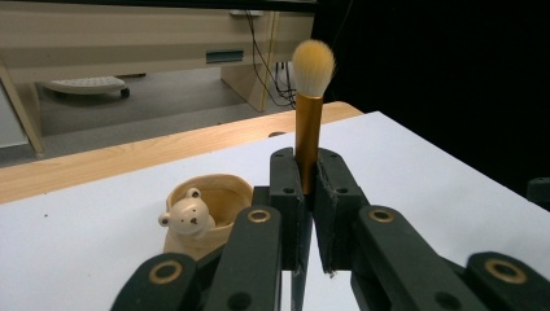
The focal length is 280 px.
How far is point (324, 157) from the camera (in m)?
0.104
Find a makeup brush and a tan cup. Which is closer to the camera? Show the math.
Makeup brush: at (311, 57), depth: about 8.1 cm
Tan cup: at (226, 191), depth: about 27.8 cm
Comparison: 8.1 < 27.8
Closer: makeup brush
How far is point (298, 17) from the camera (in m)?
1.592
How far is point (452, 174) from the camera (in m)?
0.464
